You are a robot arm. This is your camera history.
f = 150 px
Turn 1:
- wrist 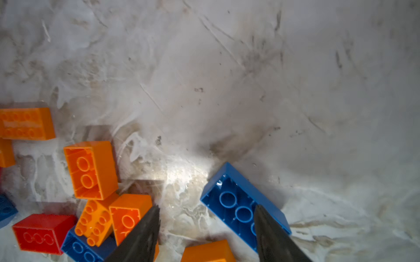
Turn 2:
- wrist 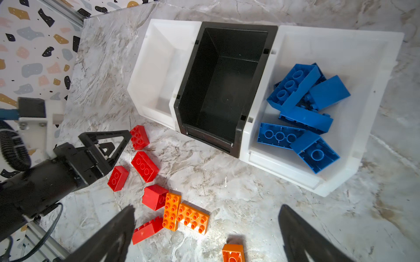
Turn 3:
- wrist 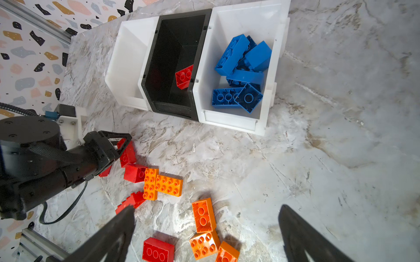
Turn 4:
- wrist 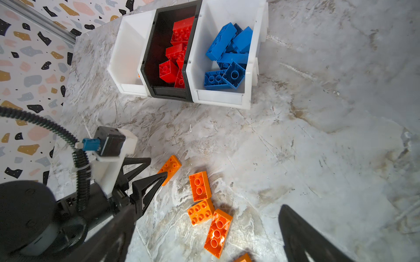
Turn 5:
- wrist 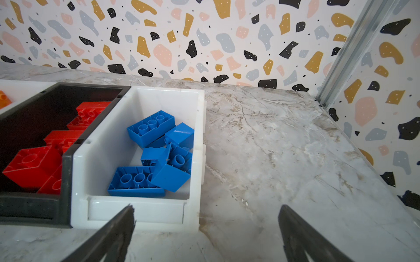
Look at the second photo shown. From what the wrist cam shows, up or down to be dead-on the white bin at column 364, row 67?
Up from the camera's view.
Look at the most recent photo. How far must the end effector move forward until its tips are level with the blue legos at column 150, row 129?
Looks like 138 millimeters.
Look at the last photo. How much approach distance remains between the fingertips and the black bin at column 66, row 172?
46 millimeters ahead.
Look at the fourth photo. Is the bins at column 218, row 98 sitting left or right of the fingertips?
That's right.
